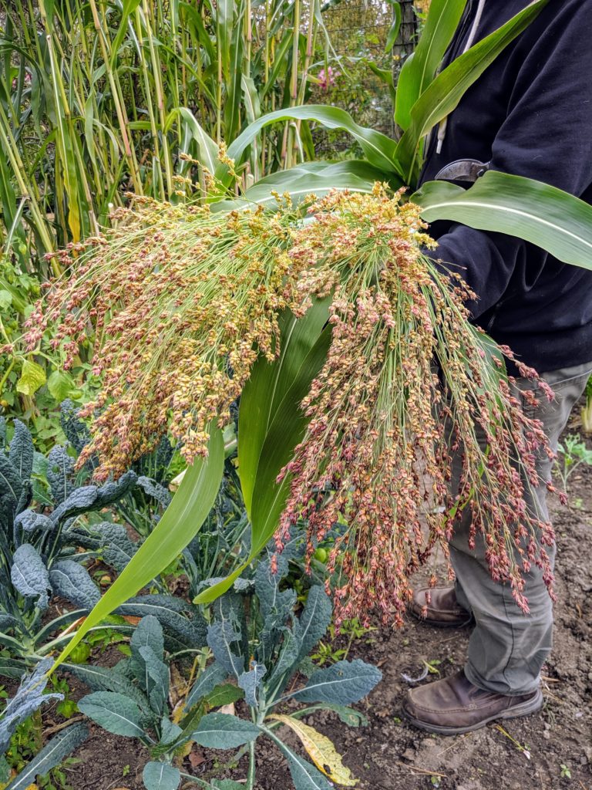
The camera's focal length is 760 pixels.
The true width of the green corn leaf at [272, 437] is 8 cm.
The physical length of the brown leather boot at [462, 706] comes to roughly 30 cm.
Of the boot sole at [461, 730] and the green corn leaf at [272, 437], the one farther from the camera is the boot sole.
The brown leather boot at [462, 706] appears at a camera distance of 165 cm.
